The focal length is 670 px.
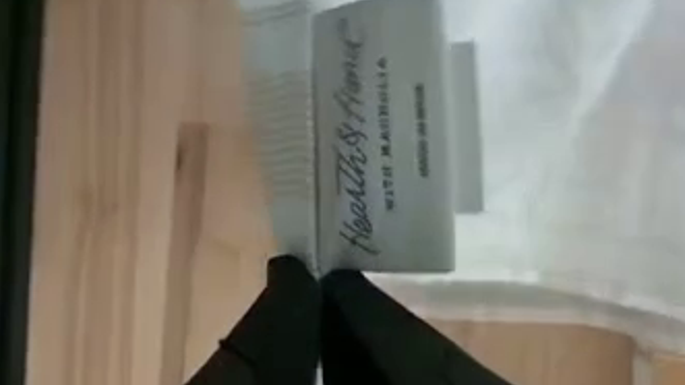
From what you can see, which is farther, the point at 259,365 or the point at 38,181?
the point at 38,181

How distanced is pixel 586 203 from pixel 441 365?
21.6cm

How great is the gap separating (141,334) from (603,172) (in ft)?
0.674

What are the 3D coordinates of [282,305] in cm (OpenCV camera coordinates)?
(-0.8, 1.4, 8.6)

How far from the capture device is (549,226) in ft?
0.889

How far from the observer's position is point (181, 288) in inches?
11.61

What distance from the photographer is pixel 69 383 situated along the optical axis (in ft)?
0.987

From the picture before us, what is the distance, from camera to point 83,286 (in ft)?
0.966

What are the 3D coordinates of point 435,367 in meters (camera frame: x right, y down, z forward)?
(0.009, 0.018, 0.071)

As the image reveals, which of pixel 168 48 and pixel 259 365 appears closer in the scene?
pixel 259 365

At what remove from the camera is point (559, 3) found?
0.258 metres

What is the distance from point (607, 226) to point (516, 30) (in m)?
0.084

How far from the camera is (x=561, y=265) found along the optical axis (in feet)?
0.900

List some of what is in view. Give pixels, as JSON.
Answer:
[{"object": "sewn brand label", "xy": [388, 127]}]

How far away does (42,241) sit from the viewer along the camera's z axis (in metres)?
0.291

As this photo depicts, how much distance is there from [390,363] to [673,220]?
0.761ft

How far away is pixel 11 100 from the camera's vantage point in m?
0.281

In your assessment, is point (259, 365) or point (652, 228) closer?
point (259, 365)
